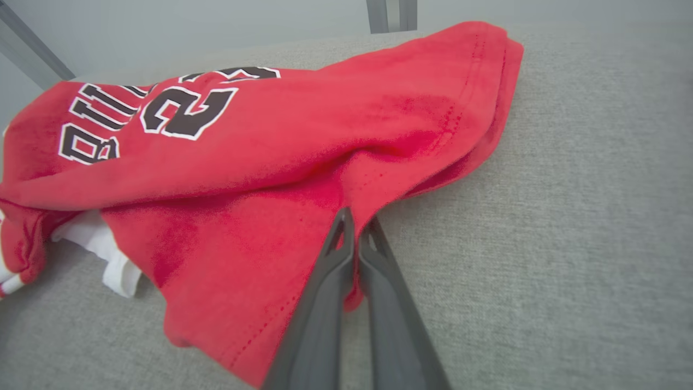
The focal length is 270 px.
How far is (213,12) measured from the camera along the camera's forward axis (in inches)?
22.98

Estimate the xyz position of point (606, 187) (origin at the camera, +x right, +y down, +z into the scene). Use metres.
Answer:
(0.123, -0.003, 0.124)

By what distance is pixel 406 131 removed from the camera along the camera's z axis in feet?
0.40

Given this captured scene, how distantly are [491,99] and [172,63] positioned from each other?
37.7 cm

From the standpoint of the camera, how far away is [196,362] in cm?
11.4

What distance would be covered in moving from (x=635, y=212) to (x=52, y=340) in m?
0.30

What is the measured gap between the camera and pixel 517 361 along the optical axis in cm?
9.4

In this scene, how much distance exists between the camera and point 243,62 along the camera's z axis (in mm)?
286

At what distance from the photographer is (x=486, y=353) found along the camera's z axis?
9.7 centimetres

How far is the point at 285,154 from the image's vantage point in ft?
0.40

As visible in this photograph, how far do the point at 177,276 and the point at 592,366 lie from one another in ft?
0.56

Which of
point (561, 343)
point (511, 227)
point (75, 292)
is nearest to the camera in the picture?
point (561, 343)

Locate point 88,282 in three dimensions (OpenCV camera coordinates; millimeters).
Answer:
(-149, 51, 148)

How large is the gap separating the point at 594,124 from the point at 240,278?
0.20m

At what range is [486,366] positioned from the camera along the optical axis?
9.5cm

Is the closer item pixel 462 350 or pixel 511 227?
pixel 462 350

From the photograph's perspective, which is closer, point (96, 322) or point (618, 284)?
point (618, 284)

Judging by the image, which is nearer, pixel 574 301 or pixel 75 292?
pixel 574 301

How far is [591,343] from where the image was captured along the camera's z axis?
3.63 inches

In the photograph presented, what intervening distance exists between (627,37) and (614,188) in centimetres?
17.1

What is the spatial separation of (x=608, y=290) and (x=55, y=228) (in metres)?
0.30

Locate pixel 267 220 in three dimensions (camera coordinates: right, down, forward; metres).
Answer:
(-0.037, 0.012, 0.126)

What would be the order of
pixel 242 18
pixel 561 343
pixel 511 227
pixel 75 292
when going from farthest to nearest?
pixel 242 18
pixel 75 292
pixel 511 227
pixel 561 343
